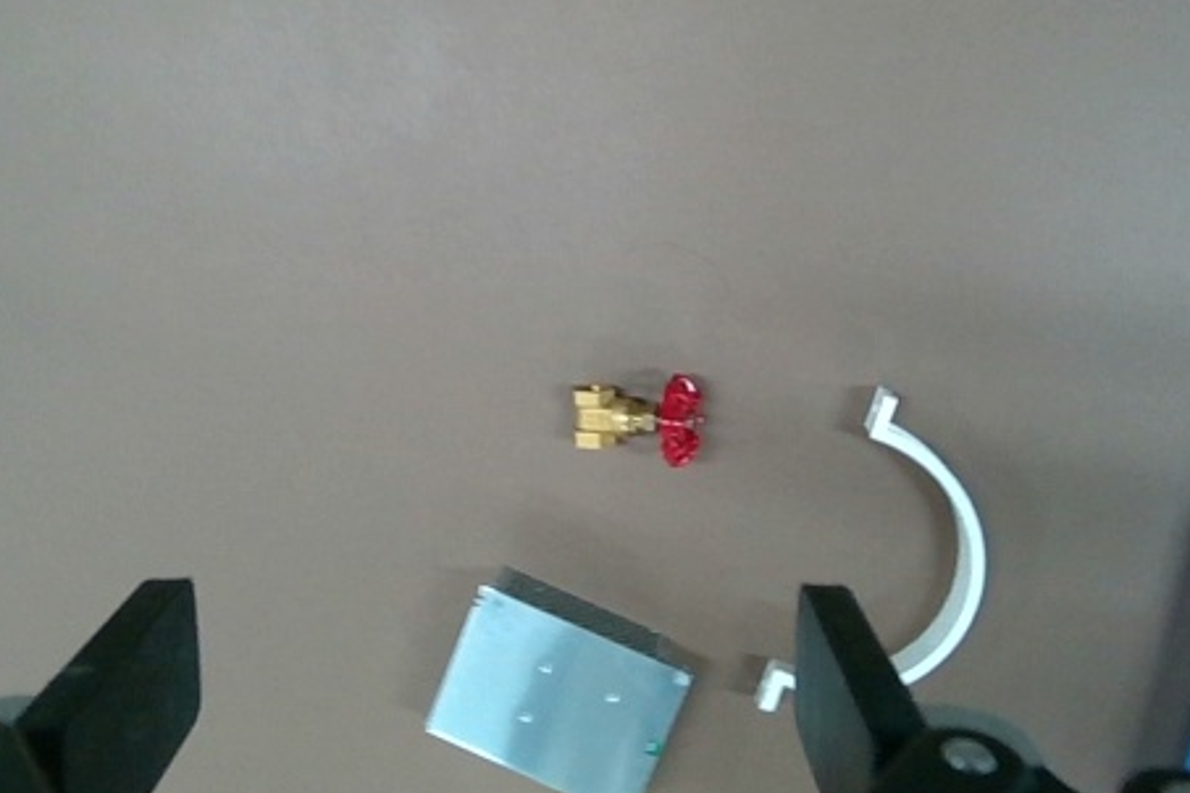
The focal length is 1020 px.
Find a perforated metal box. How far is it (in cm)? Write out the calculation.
Position in the image: (566, 691)
Opposite edges: (457, 646), (666, 737)
Apparent size = √((666 − 457)² + (737 − 646)²) = 228 px
True size ≈ 13.1 cm
Depth = focal length × true size / apparent size = 1020 × 13.1 / 228 = 58.6 cm
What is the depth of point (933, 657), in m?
0.572
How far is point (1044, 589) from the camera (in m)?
0.585
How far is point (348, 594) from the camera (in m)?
0.638
